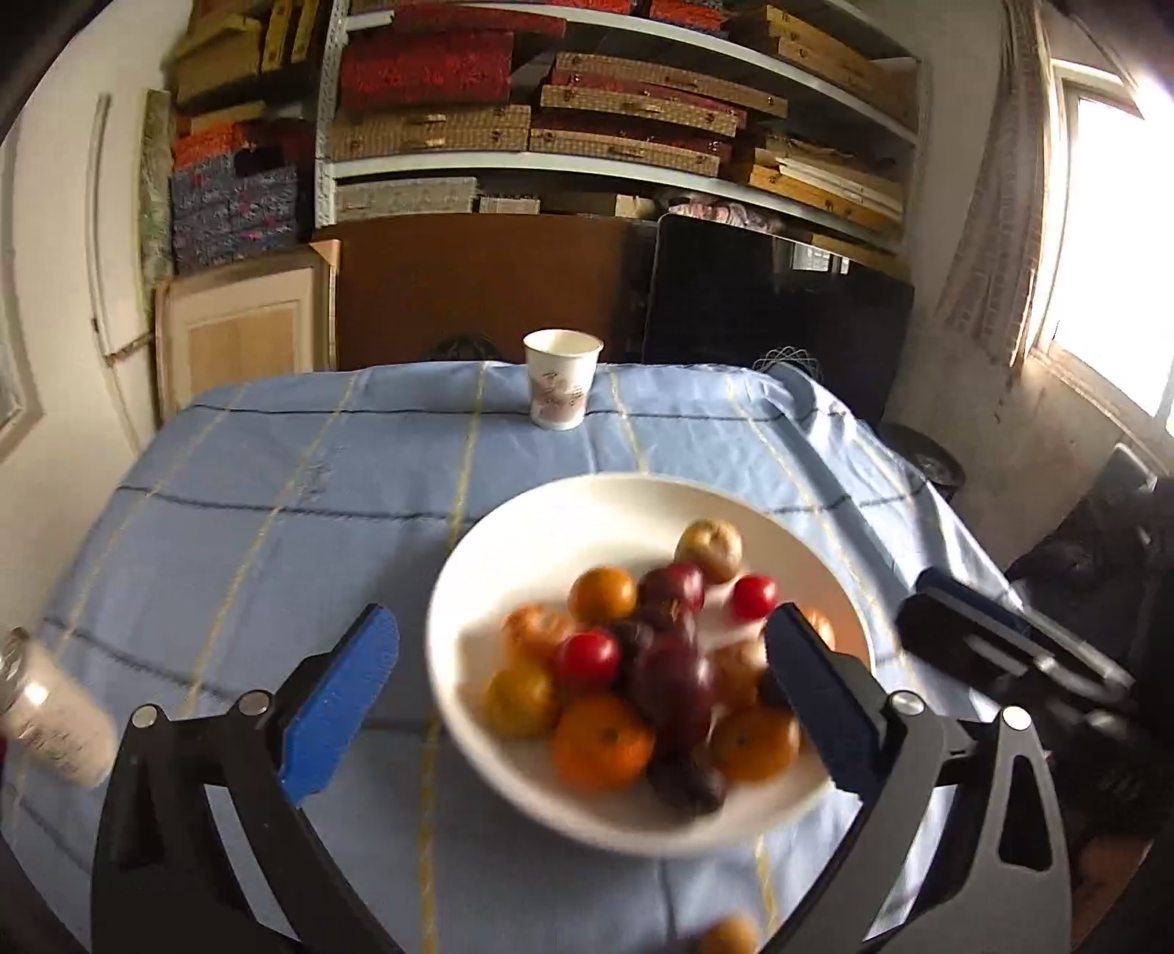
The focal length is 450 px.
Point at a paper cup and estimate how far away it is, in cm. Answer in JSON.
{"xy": [562, 378], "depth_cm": 40.7}
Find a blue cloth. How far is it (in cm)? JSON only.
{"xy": [257, 514], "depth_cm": 29.7}
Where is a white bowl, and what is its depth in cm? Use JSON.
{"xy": [514, 543], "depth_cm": 27.9}
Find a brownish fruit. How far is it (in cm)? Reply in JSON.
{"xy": [709, 549], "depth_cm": 26.7}
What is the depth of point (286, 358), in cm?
100.4
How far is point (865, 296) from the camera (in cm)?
114.5
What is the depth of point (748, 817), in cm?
15.0
